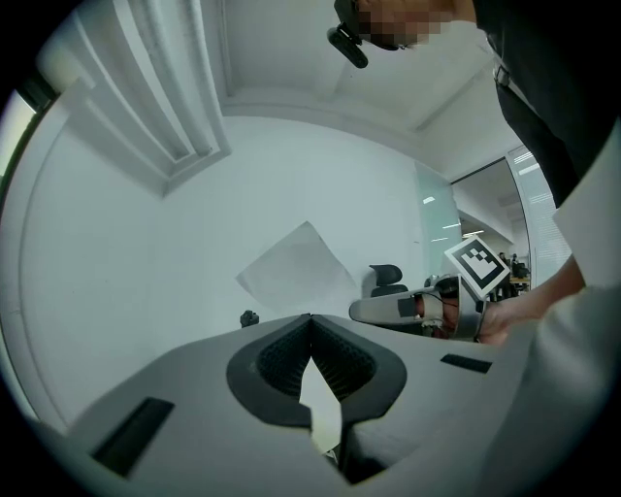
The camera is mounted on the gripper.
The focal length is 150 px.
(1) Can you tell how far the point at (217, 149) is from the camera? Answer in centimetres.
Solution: Roughly 106cm.
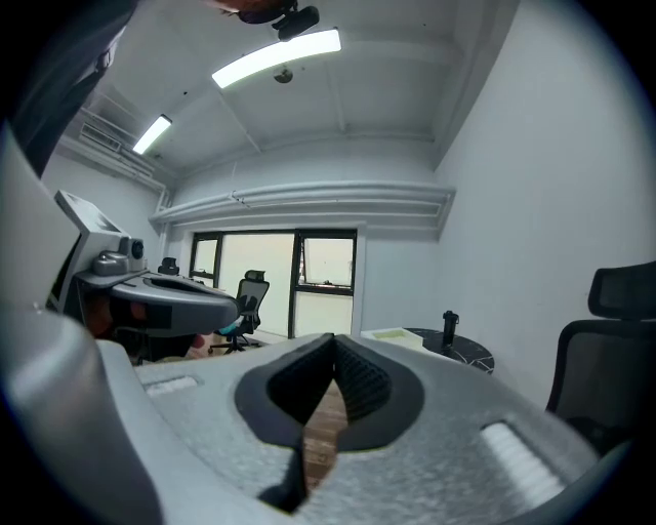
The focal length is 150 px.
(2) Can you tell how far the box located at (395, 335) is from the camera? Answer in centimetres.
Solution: Roughly 101cm.
